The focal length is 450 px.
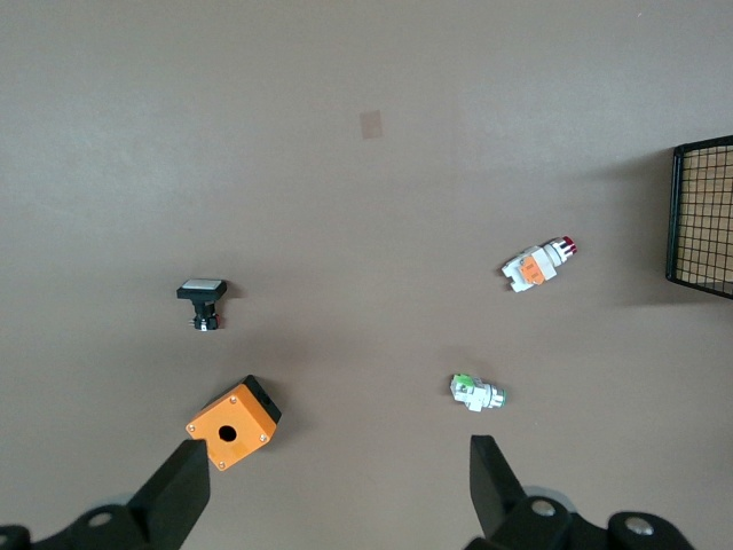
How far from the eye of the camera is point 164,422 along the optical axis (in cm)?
59.3

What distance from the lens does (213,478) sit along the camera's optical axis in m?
0.607

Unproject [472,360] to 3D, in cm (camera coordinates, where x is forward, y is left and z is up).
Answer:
(56.0, -12.9, -10.1)

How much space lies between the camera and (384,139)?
513 mm

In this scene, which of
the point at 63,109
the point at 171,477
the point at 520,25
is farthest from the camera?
the point at 63,109

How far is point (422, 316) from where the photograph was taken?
0.551 meters

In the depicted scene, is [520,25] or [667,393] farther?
[667,393]

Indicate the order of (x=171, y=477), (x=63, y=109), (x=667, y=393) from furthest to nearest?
(x=667, y=393) → (x=63, y=109) → (x=171, y=477)

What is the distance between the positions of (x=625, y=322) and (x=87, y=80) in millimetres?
705

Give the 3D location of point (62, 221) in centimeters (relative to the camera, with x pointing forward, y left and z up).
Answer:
(54.5, 38.2, 7.2)

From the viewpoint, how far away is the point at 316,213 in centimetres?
53.2

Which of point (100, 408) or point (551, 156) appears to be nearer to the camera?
point (551, 156)

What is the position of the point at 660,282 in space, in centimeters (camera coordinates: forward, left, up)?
(53.2, -35.0, -0.3)

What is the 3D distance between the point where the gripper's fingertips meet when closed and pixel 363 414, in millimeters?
430

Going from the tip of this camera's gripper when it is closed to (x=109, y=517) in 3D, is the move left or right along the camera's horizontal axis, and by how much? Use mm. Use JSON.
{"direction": "left", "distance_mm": 51}

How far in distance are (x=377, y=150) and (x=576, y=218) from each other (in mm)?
248

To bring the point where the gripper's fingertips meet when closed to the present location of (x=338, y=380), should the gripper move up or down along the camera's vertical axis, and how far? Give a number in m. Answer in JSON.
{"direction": "down", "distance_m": 0.068}

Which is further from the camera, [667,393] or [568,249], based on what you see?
[667,393]

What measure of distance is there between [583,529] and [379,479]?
0.538 metres

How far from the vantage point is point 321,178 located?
1.718ft

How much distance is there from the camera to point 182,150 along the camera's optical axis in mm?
524

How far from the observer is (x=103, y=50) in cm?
50.5

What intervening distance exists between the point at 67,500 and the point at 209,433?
29.2cm

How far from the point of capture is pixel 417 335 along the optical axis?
0.556 meters

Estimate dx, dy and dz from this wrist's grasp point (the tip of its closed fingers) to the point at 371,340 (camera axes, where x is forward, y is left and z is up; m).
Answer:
(0.395, -0.012, -0.014)

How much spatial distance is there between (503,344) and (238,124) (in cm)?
41.5

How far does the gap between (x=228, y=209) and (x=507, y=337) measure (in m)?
0.377
